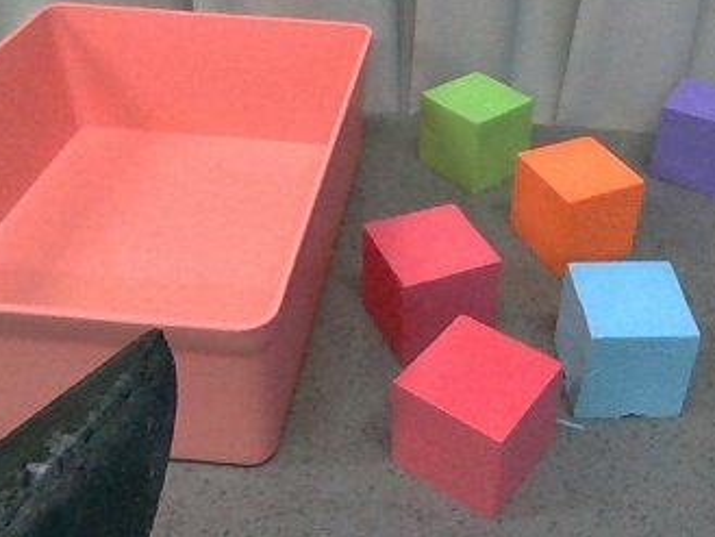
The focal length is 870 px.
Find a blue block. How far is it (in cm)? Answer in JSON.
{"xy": [629, 335], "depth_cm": 43.2}
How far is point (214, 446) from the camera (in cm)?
41.2
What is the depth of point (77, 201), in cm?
60.4
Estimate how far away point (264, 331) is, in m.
0.361
